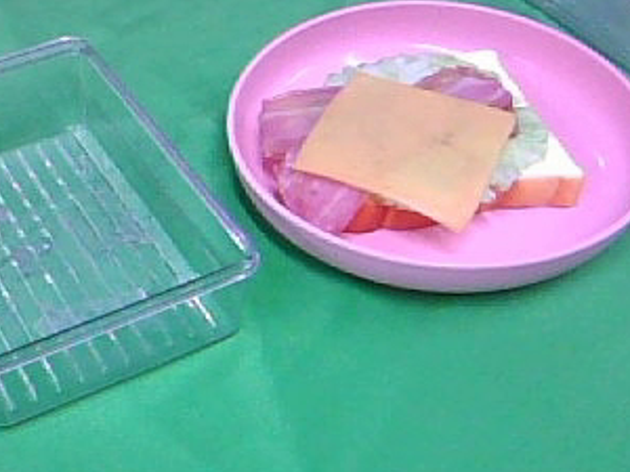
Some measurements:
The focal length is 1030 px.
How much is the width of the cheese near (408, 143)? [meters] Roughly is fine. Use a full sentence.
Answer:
The span of the cheese near (408, 143) from edge to edge is 0.09 m.
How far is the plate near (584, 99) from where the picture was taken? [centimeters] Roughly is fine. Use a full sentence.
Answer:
Measured from the camera, the plate near (584, 99) is 55 cm away.
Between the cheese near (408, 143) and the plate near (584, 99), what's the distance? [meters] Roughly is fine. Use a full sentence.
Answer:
The Euclidean distance from the cheese near (408, 143) to the plate near (584, 99) measures 0.11 m.
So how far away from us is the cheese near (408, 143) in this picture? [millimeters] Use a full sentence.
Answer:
From the viewpoint of this photo, the cheese near (408, 143) is 506 mm away.
